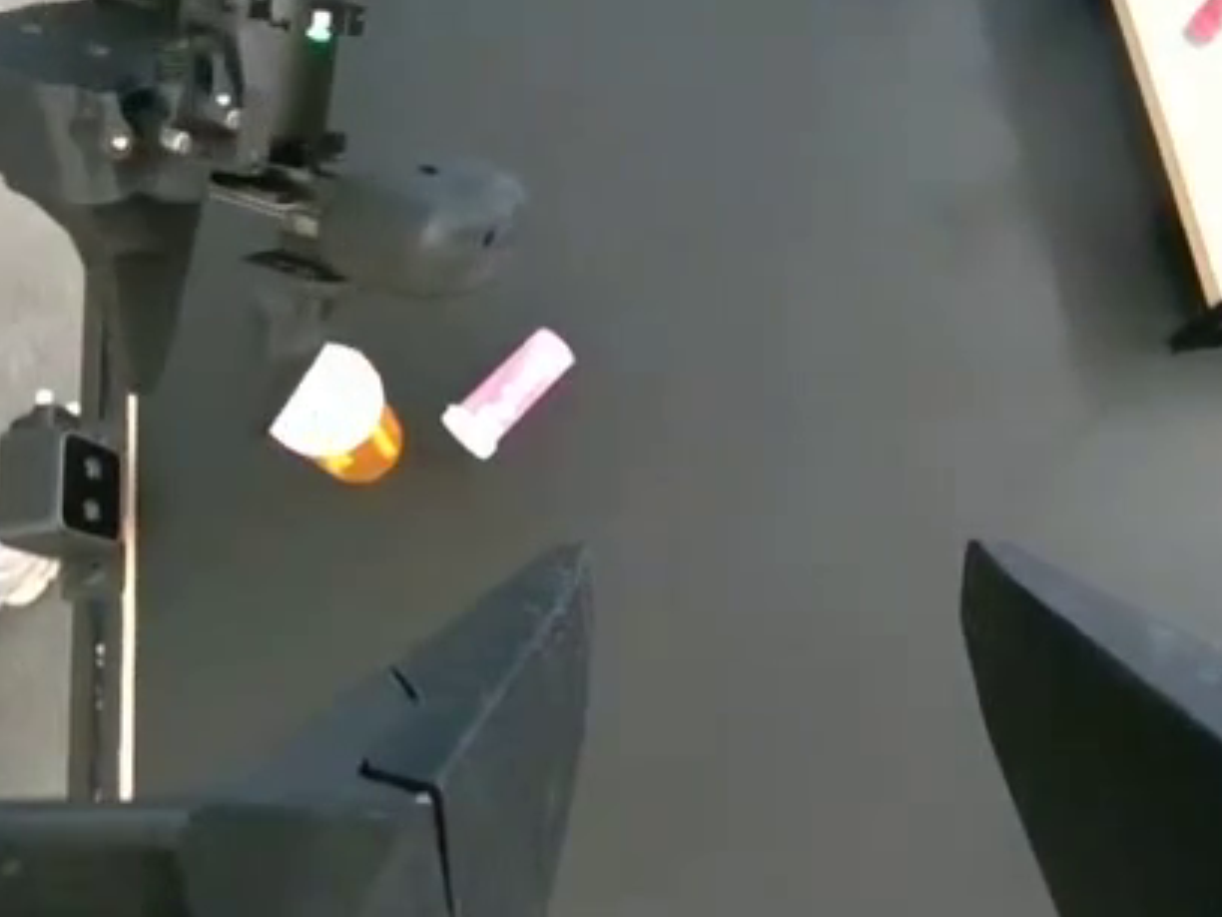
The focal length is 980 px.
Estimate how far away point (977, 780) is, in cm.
43.1
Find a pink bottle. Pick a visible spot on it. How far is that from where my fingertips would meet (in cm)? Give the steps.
Where the fingertips would meet: at (803, 592), depth ≈ 10.9 cm
Pink bottle: at (510, 385), depth ≈ 44.5 cm
Forward = object depth - fingertip depth = 44.5 - 10.9 = 33.6 cm
Right of the fingertips ≈ -10.0 cm
Down from the fingertips ≈ -3.7 cm
Straight-line distance = sqrt(forward^2 + right^2 + down^2) = sqrt(33.6^2 + (-10.0)^2 + (-3.7)^2) = 35.3 cm
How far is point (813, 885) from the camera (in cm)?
41.2
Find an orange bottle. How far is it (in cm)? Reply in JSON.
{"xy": [345, 421], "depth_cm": 38.7}
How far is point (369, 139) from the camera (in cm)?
49.6
